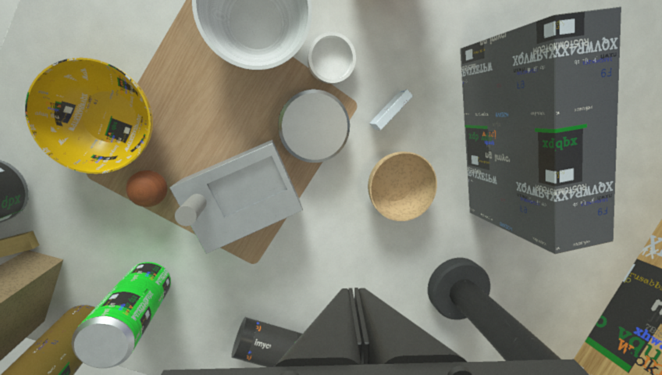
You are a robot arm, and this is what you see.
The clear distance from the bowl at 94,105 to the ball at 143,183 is 1.5 centimetres.
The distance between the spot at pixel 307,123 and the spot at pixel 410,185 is 16.8 centimetres.
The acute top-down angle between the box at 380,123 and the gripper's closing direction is 45°.
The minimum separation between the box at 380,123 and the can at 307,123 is 3.2 centimetres.
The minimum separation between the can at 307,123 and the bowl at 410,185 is 4.7 centimetres.
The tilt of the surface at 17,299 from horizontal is 90°.
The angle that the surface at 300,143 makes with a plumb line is 90°.
